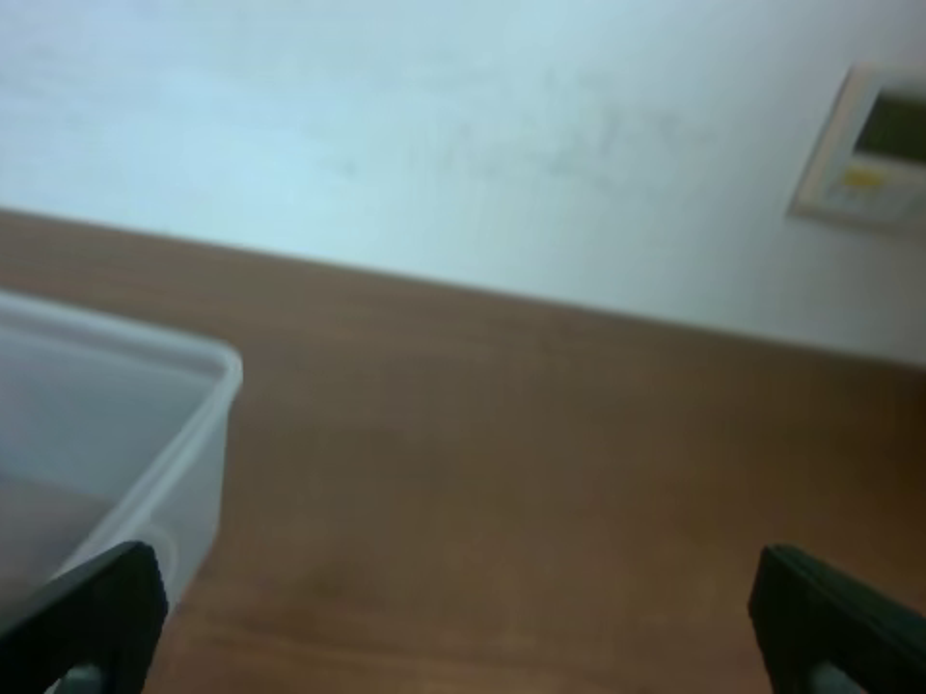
the container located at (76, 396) left/right of gripper = left
the container distance along gripper axis = 17.8 cm
